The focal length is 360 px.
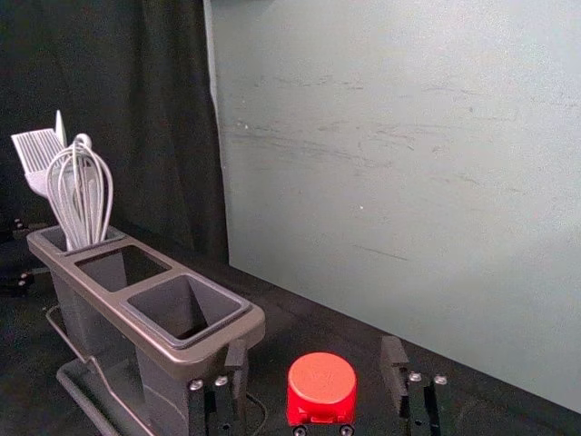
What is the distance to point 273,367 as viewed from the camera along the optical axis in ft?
1.291

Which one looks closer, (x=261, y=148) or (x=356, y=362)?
(x=356, y=362)

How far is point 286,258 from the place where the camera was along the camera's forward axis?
924mm

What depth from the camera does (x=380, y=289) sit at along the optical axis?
78.0cm

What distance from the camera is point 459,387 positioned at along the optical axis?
36.1 cm

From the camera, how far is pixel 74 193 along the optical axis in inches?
10.96

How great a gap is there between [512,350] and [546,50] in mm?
501

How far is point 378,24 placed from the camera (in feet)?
2.049

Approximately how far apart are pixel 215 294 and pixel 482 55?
55.7cm

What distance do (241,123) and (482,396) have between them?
745mm

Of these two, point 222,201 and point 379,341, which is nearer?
point 379,341

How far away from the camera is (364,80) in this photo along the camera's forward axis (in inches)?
26.32

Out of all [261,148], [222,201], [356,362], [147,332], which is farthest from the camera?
[222,201]

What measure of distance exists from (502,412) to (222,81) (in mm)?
841

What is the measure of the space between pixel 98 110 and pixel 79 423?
2.238 ft

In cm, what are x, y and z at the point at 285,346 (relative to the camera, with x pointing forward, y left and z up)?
(42.2, 0.5, -15.1)

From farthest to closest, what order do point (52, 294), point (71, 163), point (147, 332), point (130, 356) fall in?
point (52, 294) > point (130, 356) > point (71, 163) > point (147, 332)

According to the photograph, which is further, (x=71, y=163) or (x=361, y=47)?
(x=361, y=47)

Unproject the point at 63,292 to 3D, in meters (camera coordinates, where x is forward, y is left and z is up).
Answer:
(0.304, 0.195, -0.064)

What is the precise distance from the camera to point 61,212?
0.282 metres

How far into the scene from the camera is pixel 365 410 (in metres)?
0.338

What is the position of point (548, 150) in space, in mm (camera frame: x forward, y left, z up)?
(530, -387, 103)

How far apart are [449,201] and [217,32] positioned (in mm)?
653
